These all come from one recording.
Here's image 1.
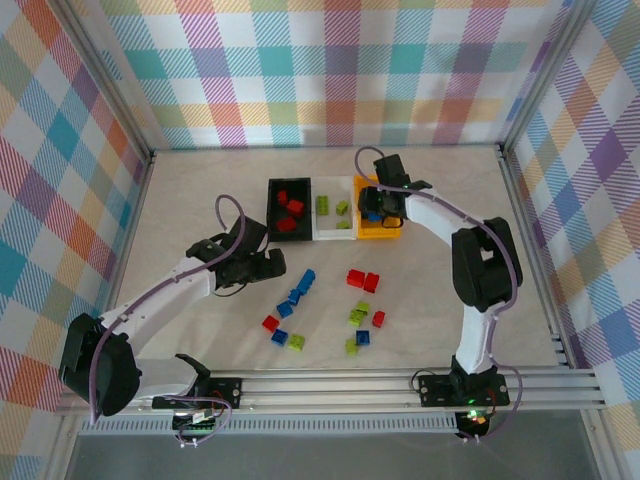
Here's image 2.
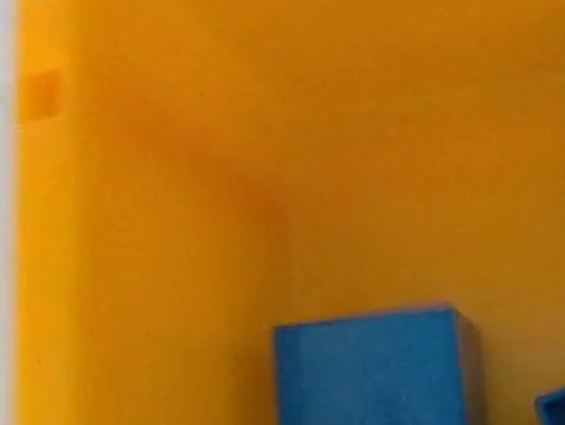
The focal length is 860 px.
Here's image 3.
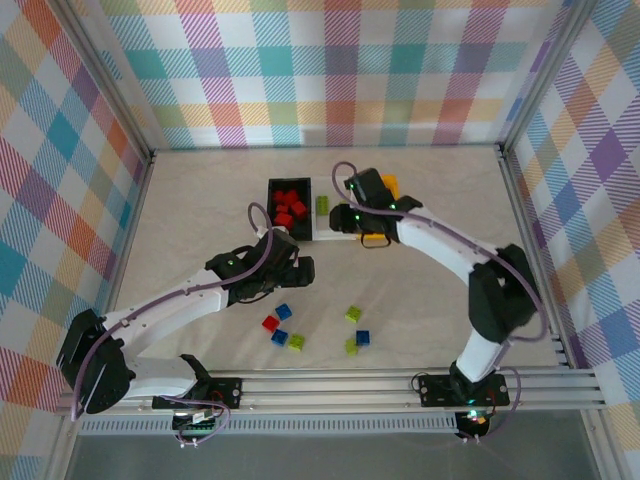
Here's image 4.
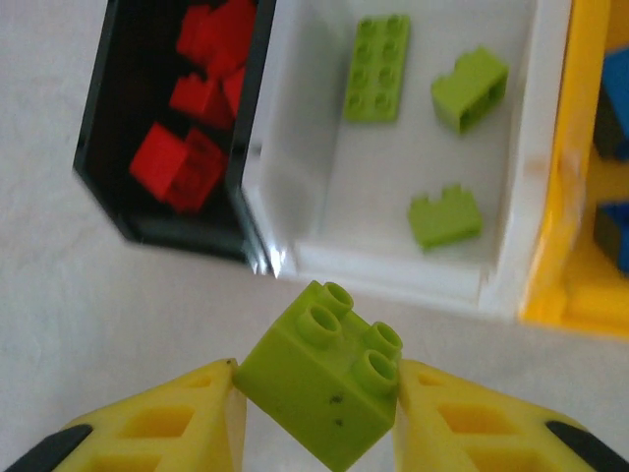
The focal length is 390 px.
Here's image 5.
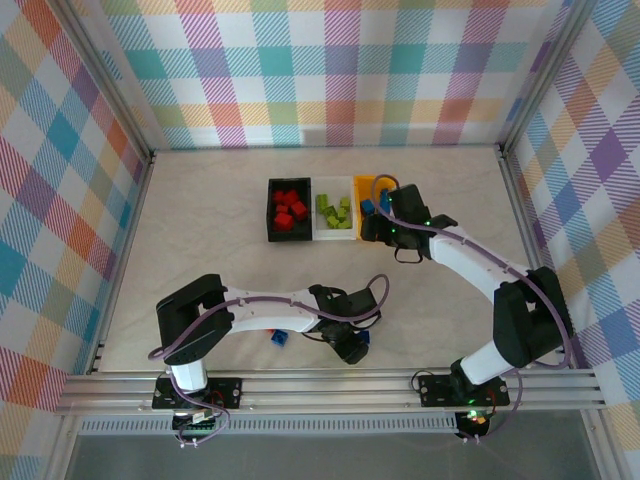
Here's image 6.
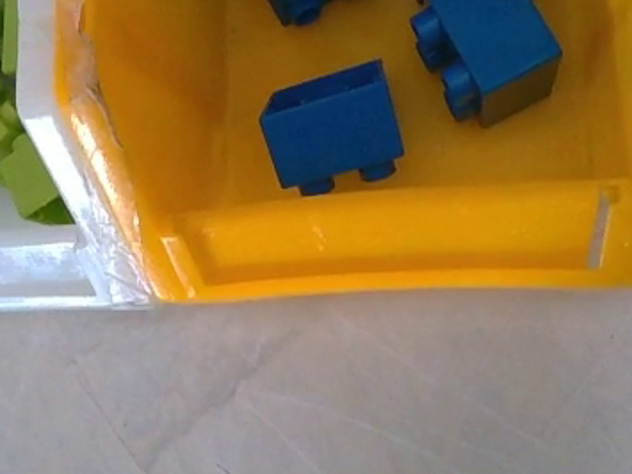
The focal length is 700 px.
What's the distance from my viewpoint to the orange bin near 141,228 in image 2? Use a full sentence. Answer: Along the camera's viewing axis, the orange bin near 141,228 in image 2 is 5.1 inches out.
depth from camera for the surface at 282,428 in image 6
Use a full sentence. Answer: The camera is separated from the surface at 282,428 in image 6 by 7.9 inches.
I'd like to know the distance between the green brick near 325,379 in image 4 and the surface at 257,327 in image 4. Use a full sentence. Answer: The distance from the green brick near 325,379 in image 4 to the surface at 257,327 in image 4 is 7.1 inches.
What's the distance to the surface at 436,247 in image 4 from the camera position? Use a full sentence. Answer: The range from the camera to the surface at 436,247 in image 4 is 7.8 inches.
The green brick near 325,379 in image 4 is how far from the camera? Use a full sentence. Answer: The camera is separated from the green brick near 325,379 in image 4 by 3.2 inches.
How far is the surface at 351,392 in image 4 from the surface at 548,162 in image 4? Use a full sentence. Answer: The distance of the surface at 351,392 in image 4 from the surface at 548,162 in image 4 is about 4.1 inches.
